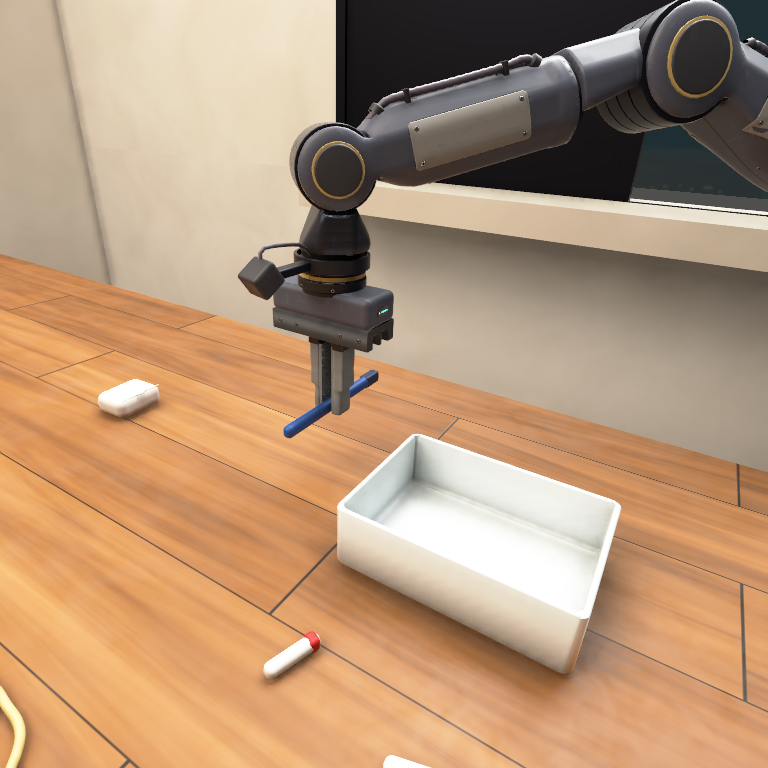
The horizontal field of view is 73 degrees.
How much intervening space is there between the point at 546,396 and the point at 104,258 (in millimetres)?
2005

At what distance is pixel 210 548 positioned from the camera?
456 millimetres

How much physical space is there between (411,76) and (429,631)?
135.5 cm

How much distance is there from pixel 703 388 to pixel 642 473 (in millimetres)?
857

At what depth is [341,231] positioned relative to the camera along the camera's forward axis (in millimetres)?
435

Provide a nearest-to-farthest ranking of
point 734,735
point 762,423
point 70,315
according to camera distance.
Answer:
1. point 734,735
2. point 70,315
3. point 762,423

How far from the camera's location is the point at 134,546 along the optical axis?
1.490 feet

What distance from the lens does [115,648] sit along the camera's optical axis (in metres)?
0.368

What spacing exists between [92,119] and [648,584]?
244.1cm

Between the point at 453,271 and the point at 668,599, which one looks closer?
the point at 668,599

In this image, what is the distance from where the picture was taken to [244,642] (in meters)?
0.376

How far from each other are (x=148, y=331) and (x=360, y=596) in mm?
671

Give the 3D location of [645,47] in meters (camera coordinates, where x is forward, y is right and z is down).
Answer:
(0.427, 0.214, -0.276)

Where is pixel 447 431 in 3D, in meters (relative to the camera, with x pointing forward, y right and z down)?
(0.647, 0.079, 0.059)

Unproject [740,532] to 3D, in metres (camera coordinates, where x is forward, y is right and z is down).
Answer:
(0.503, 0.344, 0.143)

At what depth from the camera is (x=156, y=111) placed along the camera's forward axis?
1.867 meters

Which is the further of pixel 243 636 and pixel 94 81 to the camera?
pixel 94 81

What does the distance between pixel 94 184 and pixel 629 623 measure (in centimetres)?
250.0

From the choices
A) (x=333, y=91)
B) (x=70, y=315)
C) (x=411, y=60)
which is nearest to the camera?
(x=70, y=315)

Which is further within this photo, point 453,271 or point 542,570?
point 453,271

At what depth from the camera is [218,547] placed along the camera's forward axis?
45.7 cm

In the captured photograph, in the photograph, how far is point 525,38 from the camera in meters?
1.174

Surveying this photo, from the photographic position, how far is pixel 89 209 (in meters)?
2.224
